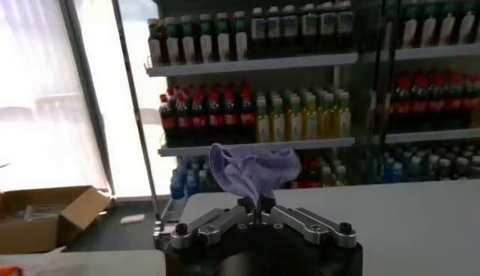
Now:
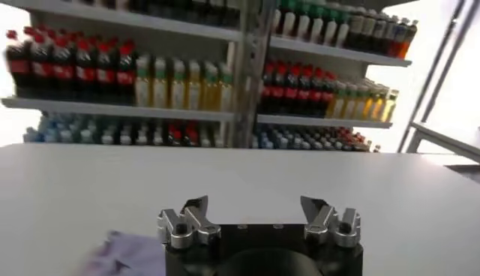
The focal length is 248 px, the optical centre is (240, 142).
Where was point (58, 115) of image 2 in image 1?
[190, 157]
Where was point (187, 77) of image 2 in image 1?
[303, 108]
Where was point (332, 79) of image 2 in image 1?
[474, 81]
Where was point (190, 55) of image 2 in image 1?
[298, 85]
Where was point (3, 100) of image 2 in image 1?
[158, 151]
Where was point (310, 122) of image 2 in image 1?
[447, 136]
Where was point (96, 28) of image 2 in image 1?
[215, 77]
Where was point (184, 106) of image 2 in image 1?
[302, 136]
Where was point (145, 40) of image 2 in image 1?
[255, 80]
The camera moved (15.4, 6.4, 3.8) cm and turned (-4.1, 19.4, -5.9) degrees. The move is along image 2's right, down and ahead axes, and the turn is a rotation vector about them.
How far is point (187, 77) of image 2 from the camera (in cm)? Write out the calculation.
Match in image 1: (303, 108)
Lens distortion: small
Corrected for the turn = (303, 108) rotated by (4.1, -19.4, 5.9) degrees = (222, 93)
Shift in x = 222 − 187 = 35 px
Pixels from centre = 222 − 240 = -18 px
Depth = (focal length × move right − pixels from centre × move ahead) / shift = (248 × 15.4 − (-18) × 3.8) / 35 = (3819.2 − (-68.4)) / 35 = 3887.6 / 35 = 111.1 cm
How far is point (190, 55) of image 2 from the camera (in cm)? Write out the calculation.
Match in image 1: (298, 85)
Lens distortion: small
Corrected for the turn = (298, 85) rotated by (4.1, -19.4, 5.9) degrees = (220, 69)
Shift in x = 220 − 190 = 30 px
Pixels from centre = 220 − 240 = -20 px
Depth = (focal length × move right − pixels from centre × move ahead) / shift = (248 × 15.4 − (-20) × 3.8) / 30 = (3819.2 − (-76)) / 30 = 3895.2 / 30 = 129.8 cm
